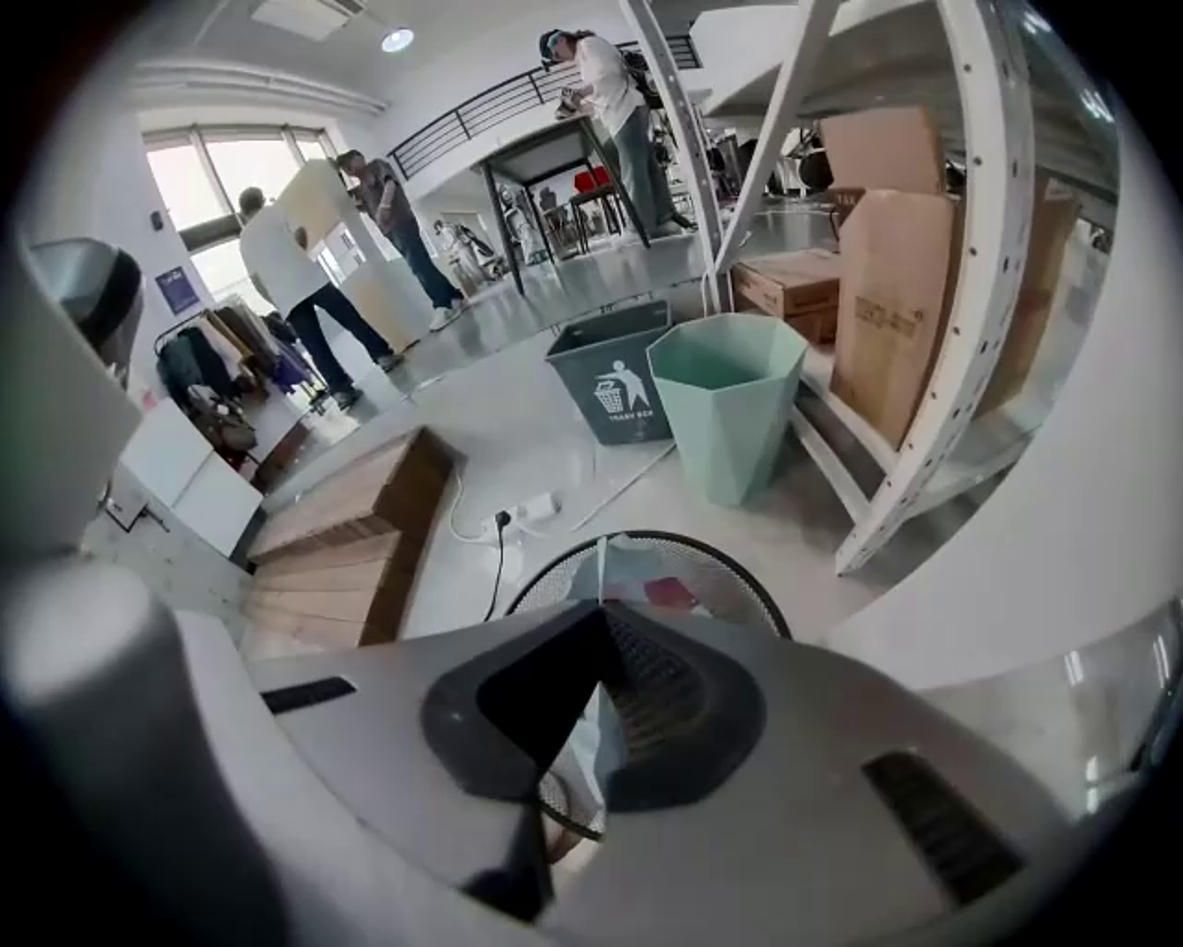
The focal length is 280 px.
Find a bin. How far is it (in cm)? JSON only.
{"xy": [597, 356], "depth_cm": 52.8}
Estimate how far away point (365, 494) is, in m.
0.68
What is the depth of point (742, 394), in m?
0.30
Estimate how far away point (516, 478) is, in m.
0.80
